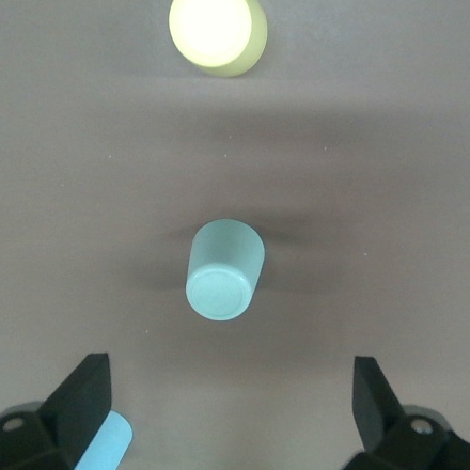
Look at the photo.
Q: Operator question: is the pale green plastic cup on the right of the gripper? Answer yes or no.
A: no
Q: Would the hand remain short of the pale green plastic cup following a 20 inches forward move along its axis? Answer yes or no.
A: no
